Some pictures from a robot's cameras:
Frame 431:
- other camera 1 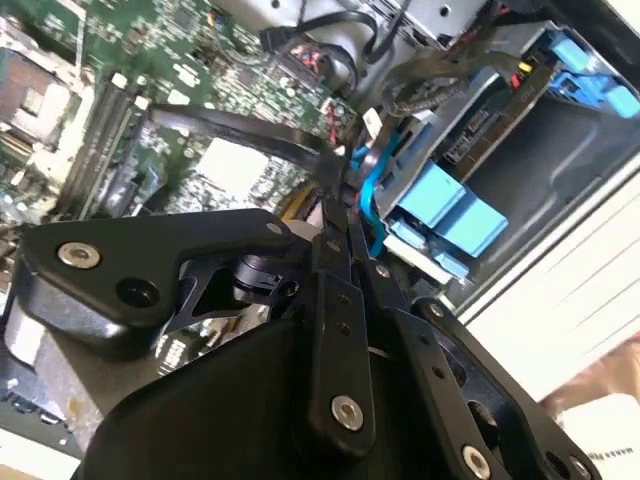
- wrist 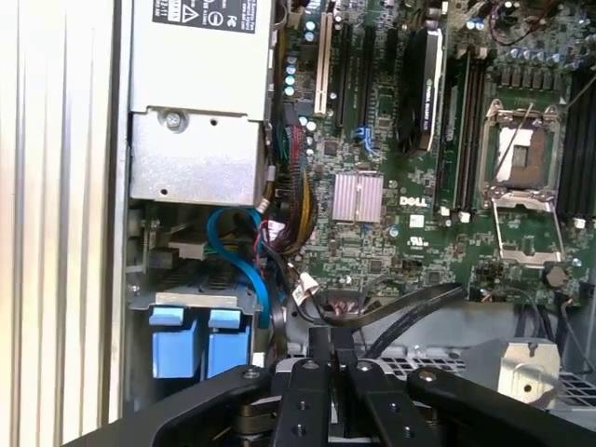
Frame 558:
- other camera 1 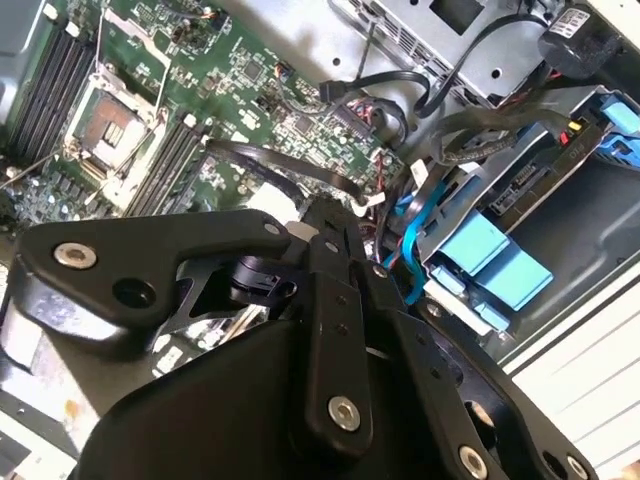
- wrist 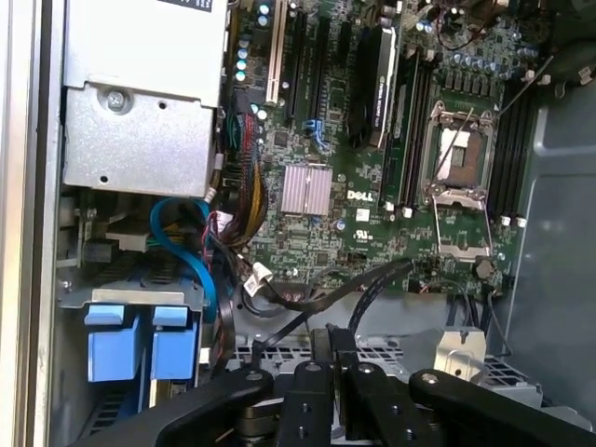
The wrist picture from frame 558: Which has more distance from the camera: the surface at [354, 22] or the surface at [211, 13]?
The surface at [354, 22] is deeper.
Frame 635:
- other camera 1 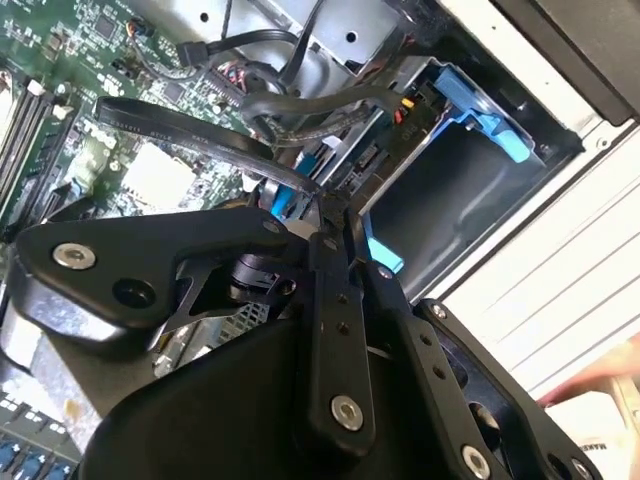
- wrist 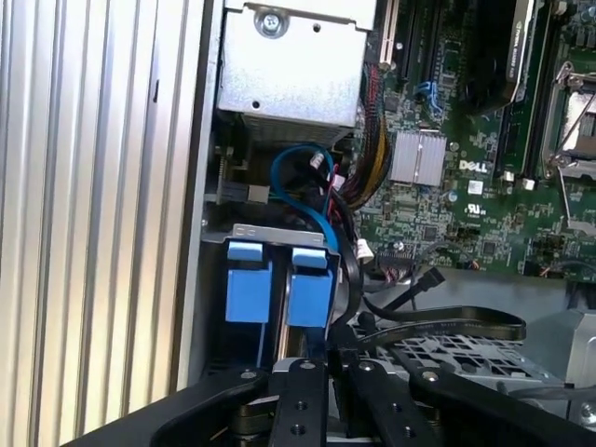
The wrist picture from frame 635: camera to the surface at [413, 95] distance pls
I'd estimate 31.0 centimeters.
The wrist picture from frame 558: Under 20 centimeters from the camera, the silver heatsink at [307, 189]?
No.
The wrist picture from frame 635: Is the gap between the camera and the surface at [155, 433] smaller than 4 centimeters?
No.
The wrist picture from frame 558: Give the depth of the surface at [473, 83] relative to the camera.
About 35.3 centimeters from the camera.
